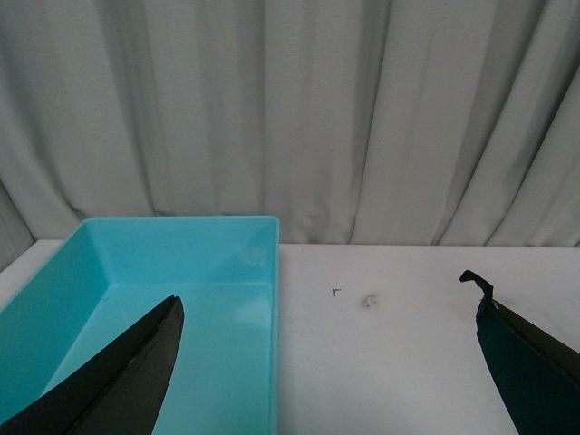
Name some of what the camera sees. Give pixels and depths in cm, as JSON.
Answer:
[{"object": "teal bin", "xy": [222, 335], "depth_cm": 41.6}]

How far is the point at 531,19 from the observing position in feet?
1.321

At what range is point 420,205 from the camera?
527 mm

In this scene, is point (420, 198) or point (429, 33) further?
point (420, 198)

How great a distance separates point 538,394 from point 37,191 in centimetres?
60.7

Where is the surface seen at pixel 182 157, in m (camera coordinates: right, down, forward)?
(-0.142, -0.087, 0.481)

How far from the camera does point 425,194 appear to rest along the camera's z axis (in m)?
0.514

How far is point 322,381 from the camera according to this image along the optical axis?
371 mm

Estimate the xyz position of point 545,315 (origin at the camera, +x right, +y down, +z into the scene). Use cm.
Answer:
(32.6, 11.9, 45.7)

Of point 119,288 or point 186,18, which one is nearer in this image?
point 186,18

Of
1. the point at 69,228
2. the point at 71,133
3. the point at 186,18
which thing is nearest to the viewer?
the point at 186,18

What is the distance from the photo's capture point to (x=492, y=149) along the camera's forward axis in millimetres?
474

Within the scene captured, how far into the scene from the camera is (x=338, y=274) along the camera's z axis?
51.8cm

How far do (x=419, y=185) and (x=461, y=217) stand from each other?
0.332 ft

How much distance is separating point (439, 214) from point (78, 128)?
51.2 centimetres

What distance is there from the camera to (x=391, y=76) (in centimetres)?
41.6

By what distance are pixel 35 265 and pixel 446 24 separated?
62.3 cm

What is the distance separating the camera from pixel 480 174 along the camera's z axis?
497 millimetres
